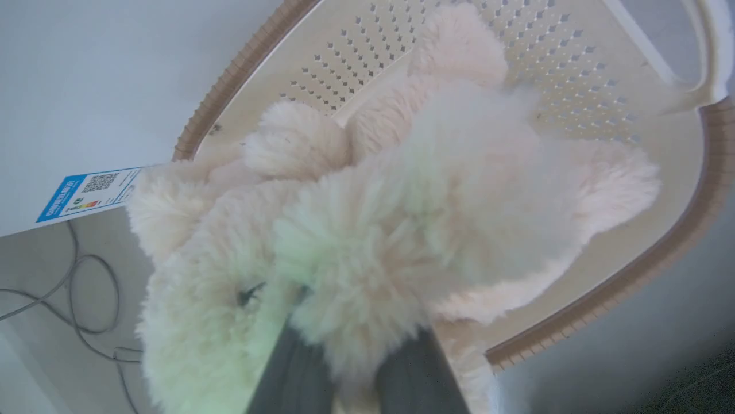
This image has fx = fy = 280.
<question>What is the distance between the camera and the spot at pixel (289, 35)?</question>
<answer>17.5 centimetres</answer>
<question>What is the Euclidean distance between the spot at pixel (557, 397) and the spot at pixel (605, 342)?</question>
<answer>8.3 centimetres</answer>
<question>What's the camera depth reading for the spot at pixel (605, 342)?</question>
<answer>29.2 centimetres</answer>
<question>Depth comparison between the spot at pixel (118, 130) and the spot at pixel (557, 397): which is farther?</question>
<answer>the spot at pixel (557, 397)</answer>
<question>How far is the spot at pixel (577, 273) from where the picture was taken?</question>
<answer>16.8 centimetres</answer>
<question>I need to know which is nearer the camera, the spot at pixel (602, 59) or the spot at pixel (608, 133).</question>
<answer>the spot at pixel (602, 59)</answer>
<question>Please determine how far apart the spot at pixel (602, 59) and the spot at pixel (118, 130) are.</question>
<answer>38.1 centimetres</answer>
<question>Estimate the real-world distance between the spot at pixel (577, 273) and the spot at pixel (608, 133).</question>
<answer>11.4 centimetres</answer>
